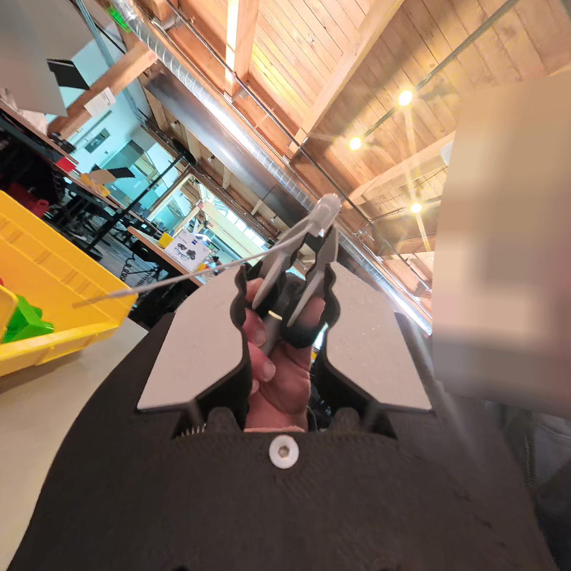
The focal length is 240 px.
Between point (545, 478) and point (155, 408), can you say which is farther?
point (545, 478)

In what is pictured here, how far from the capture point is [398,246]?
430.6 cm

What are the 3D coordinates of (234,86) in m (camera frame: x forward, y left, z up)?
(3.595, 0.761, 2.979)

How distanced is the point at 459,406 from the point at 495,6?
9.280 ft

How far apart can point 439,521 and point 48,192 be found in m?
3.752

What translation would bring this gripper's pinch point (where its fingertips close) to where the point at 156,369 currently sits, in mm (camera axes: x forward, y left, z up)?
(-73, 38, -35)

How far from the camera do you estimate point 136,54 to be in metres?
3.400

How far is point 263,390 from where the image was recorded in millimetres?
203

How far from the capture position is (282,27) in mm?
2680

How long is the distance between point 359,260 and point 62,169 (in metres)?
4.081

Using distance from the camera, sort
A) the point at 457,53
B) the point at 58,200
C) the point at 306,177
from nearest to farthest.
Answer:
the point at 457,53 < the point at 58,200 < the point at 306,177

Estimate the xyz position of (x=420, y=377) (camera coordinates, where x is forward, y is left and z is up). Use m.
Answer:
(0.068, -0.038, -0.026)

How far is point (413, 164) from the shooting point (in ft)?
8.749

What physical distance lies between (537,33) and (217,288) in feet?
9.269

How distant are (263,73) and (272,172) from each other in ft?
4.208

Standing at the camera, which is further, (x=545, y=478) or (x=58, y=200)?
(x=58, y=200)

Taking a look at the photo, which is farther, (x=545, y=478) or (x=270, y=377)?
(x=545, y=478)

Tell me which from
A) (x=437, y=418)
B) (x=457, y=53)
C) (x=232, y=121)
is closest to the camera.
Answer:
(x=437, y=418)

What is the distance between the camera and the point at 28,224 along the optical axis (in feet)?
1.179

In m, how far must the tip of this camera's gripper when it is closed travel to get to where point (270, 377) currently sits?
0.088

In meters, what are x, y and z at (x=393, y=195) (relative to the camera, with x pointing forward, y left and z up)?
(3.608, -1.633, 1.359)

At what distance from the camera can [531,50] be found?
1673 millimetres

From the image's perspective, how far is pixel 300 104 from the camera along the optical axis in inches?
133.57

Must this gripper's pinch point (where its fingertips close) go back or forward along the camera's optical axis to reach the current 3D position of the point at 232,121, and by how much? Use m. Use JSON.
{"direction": "forward", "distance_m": 3.308}

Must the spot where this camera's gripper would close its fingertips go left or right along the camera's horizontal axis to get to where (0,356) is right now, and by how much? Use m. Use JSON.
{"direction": "left", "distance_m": 0.228}

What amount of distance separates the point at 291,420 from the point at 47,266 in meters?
0.420

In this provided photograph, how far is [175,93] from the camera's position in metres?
3.826
